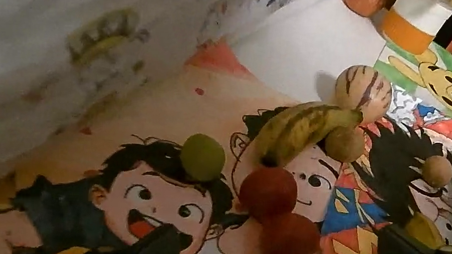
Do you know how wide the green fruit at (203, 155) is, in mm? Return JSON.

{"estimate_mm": 26}

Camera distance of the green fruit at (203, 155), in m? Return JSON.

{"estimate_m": 0.21}

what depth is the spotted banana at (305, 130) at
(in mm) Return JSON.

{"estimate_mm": 246}

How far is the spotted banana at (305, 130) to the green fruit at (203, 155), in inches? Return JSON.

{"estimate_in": 3}

